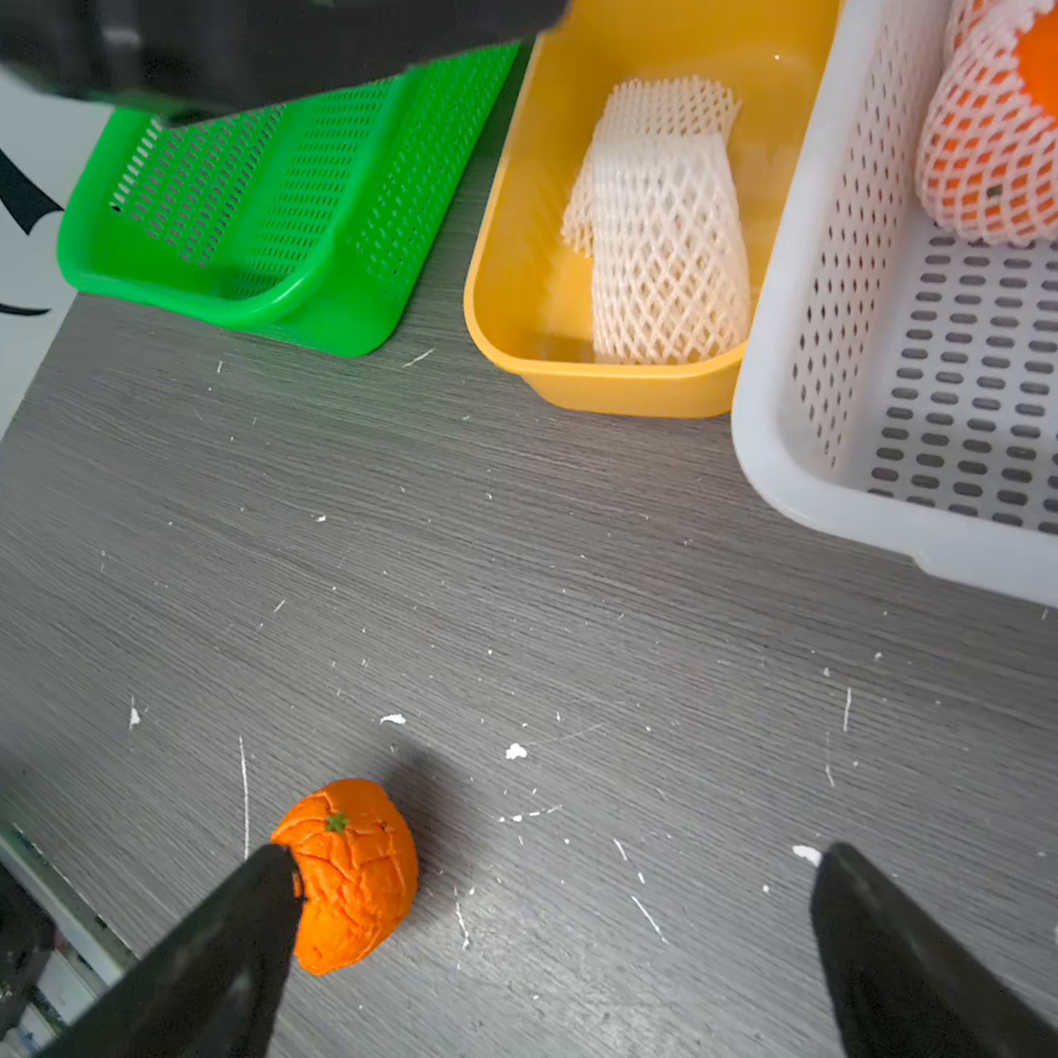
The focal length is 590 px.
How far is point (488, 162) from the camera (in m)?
0.415
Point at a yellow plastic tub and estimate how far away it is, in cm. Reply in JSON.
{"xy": [757, 46], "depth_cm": 34.3}
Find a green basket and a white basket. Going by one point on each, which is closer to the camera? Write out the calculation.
Green basket: at (264, 222), depth ≈ 48.5 cm
White basket: at (987, 416), depth ≈ 25.5 cm
Depths: 25.5 < 48.5
Answer: white basket
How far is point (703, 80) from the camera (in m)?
0.360
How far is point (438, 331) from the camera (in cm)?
39.2
